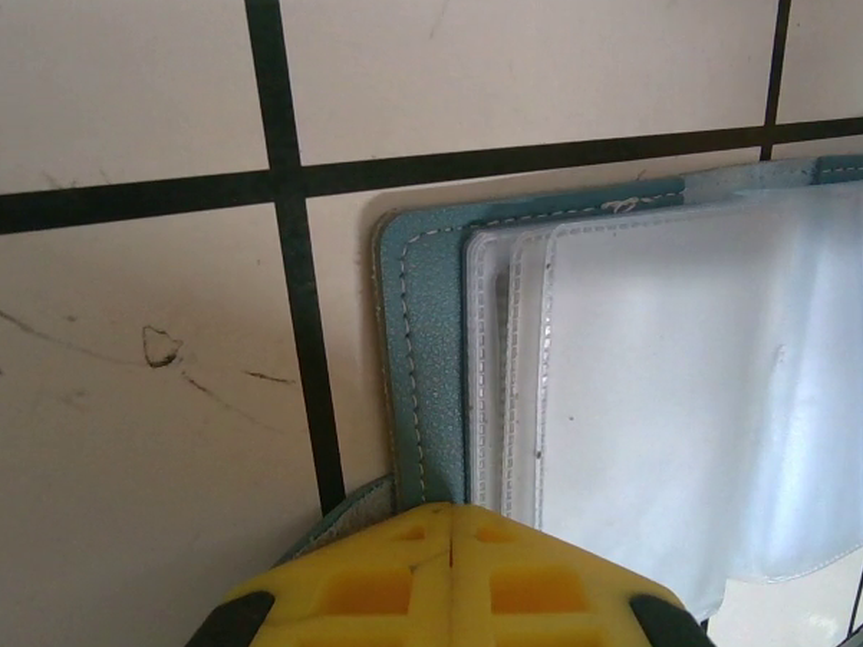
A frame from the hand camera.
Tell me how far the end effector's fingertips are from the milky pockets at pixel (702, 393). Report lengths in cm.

5.8 cm.

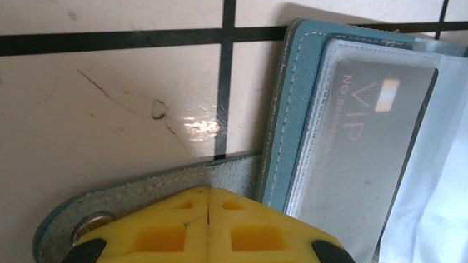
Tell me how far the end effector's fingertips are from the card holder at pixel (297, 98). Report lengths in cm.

3.9 cm.

